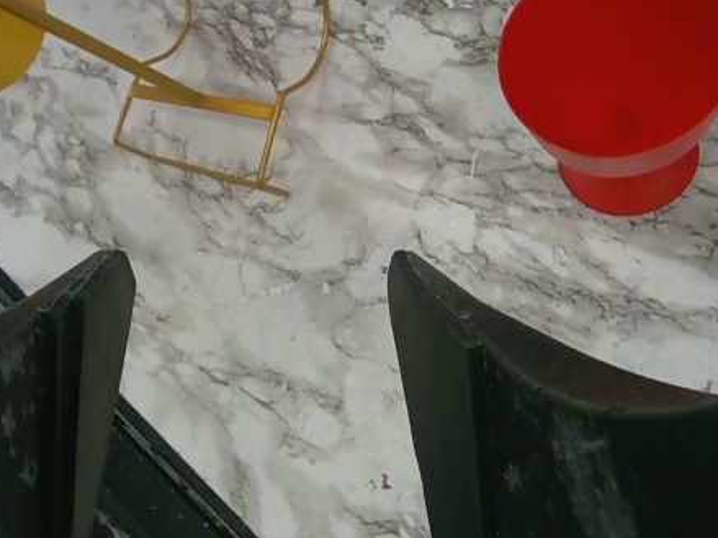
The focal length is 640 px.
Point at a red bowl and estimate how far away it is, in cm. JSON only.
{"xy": [620, 54], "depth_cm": 26.9}
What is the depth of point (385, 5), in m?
0.48
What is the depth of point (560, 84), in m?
0.27
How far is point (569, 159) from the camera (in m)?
0.25
